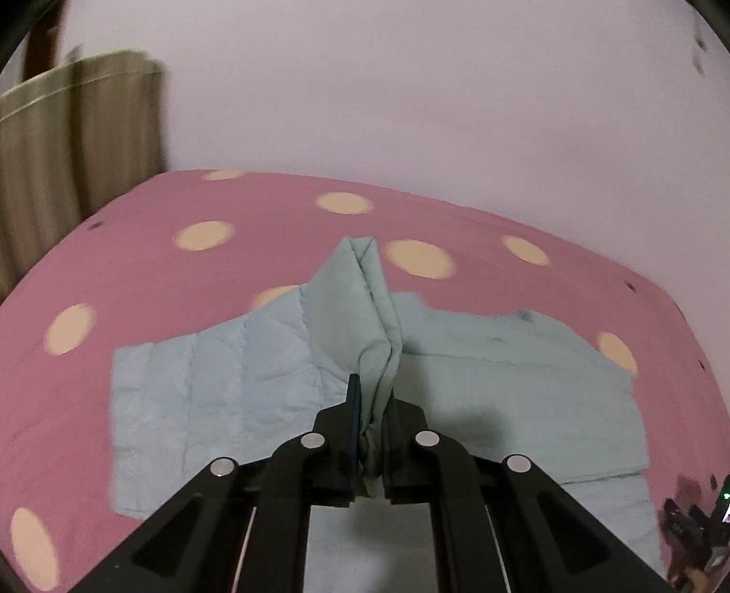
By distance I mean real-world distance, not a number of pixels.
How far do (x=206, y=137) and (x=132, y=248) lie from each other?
528mm

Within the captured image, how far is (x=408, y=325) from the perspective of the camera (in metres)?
0.34

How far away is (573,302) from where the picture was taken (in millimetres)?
480

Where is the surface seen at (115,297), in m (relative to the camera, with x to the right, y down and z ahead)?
(-0.383, -0.004, 0.332)

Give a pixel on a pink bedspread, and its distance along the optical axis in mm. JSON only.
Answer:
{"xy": [141, 275], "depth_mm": 376}

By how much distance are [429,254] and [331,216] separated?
0.690 ft

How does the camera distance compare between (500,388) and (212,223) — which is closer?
(500,388)

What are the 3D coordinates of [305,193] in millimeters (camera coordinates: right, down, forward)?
(-141, -244, 657)

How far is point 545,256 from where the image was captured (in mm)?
599

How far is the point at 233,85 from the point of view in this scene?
25.34 inches

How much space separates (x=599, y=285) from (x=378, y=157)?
0.68m

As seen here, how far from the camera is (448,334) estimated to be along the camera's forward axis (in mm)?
334

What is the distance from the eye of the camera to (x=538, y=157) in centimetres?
65.9

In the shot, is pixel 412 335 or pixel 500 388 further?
pixel 412 335

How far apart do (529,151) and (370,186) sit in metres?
0.46

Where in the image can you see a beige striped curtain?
[69,146]

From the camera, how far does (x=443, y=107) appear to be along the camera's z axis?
2.115 feet

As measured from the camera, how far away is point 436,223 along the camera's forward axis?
2.037ft

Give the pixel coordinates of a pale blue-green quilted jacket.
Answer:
(213, 386)

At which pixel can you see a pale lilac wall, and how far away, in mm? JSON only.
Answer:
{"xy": [414, 93], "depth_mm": 635}
